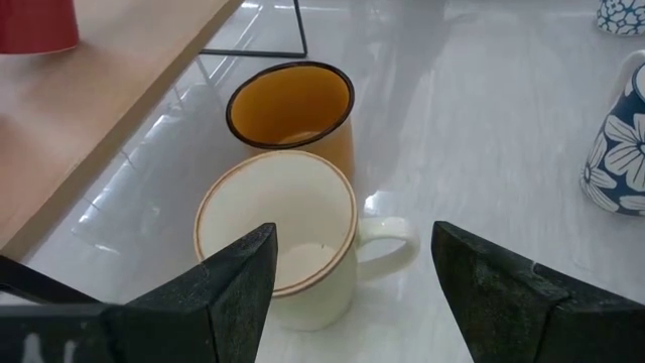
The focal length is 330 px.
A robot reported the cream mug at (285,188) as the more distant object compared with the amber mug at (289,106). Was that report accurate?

no

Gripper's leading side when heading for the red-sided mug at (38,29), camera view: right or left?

left

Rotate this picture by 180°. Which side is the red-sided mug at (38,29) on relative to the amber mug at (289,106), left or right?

right

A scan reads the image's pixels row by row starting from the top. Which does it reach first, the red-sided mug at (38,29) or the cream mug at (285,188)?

the red-sided mug

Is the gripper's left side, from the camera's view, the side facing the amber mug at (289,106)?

yes

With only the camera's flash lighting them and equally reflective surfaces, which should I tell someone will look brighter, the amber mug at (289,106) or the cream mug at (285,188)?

the cream mug

